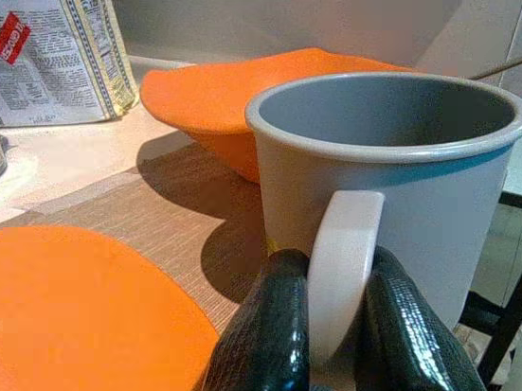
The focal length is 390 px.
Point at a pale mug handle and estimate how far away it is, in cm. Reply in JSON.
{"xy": [346, 237], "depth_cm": 8.3}
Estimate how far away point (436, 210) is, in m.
0.102
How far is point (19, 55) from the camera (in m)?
0.315
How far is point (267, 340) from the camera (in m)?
0.063
